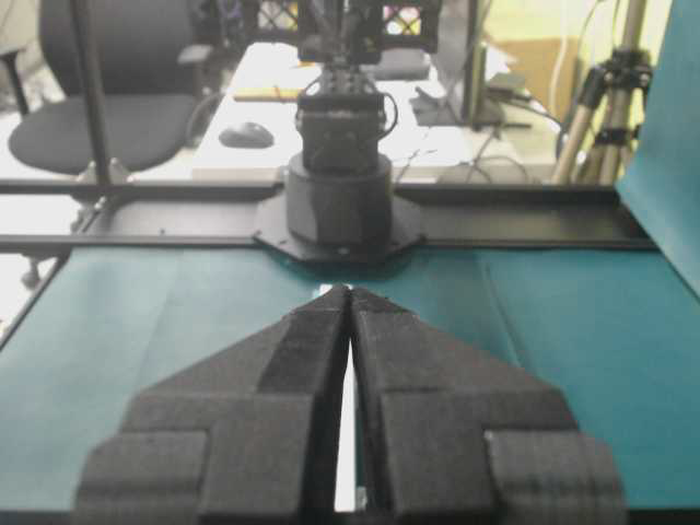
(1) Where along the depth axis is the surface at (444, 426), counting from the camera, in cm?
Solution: 8.1
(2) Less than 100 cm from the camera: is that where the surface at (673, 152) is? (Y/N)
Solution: Y.
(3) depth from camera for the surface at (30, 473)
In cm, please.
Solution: 50.5
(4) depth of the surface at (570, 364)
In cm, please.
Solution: 63.2
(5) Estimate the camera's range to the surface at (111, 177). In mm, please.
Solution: 901
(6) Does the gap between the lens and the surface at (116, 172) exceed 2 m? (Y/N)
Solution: N.
